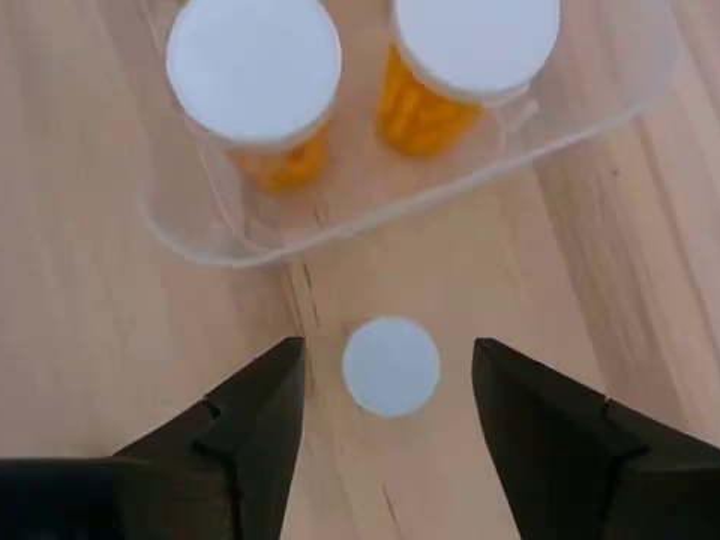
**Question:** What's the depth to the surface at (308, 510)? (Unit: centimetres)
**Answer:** Roughly 18.8 centimetres from the viewpoint.

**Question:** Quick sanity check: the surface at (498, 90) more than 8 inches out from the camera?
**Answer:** no

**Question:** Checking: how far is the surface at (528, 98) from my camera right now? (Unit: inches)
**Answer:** About 8.4 inches.

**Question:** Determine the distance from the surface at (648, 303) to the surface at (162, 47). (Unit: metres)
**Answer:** It's about 0.234 metres.

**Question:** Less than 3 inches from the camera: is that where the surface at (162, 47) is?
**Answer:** no

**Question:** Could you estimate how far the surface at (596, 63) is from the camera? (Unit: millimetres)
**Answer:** The depth is 218 millimetres.

